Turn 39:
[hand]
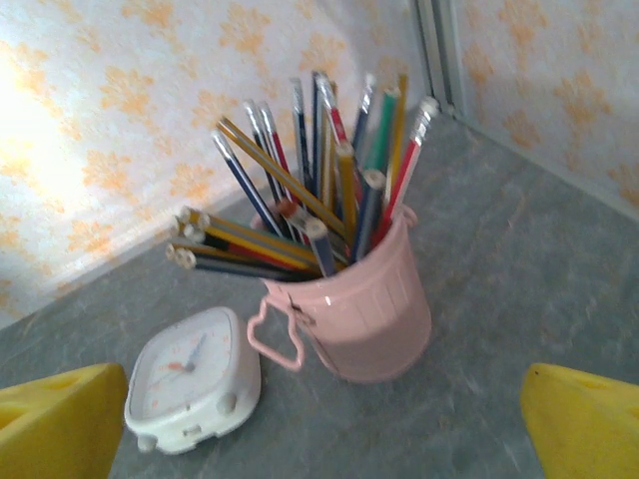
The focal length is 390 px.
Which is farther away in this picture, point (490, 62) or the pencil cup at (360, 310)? point (490, 62)
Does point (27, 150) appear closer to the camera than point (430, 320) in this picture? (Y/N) N
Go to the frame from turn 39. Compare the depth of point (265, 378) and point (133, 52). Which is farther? point (133, 52)
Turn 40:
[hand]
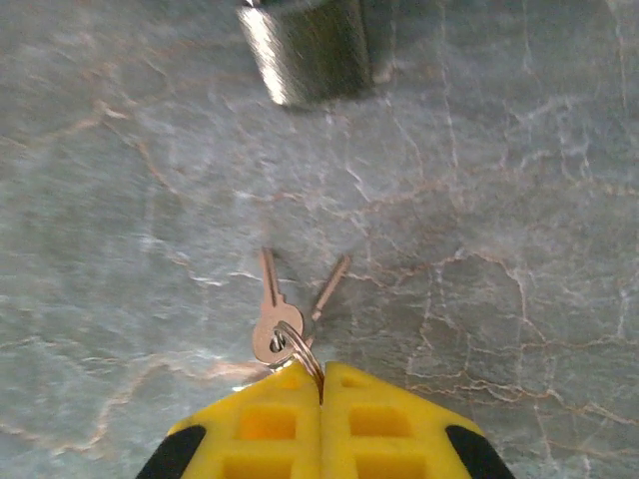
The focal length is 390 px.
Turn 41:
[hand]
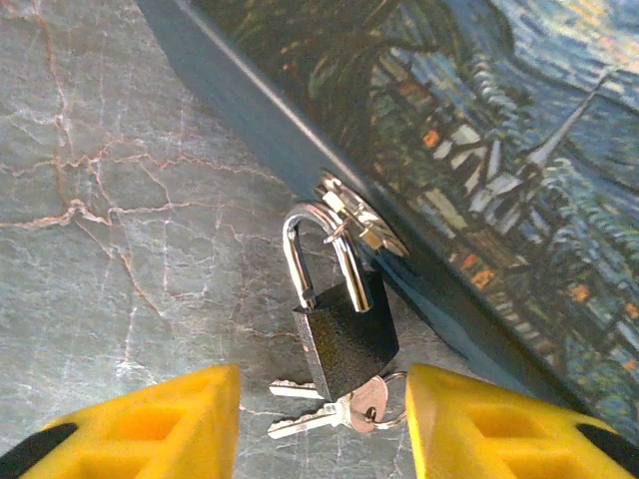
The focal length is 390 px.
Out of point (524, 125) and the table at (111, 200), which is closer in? point (524, 125)
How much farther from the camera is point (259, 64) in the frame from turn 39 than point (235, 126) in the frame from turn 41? 32.3 cm
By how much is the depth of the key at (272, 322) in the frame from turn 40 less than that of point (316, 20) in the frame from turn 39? 31.8 cm
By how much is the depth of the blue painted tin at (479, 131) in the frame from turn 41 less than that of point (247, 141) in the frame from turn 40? 6.1 cm
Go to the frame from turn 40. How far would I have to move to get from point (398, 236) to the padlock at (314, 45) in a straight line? 5.8 cm
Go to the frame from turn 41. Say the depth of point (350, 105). 6.6 cm
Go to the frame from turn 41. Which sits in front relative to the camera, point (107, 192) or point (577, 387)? point (577, 387)
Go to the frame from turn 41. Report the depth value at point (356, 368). 10.6 cm
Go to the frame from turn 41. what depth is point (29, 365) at 12.2 cm
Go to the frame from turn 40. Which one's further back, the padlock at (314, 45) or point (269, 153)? point (269, 153)
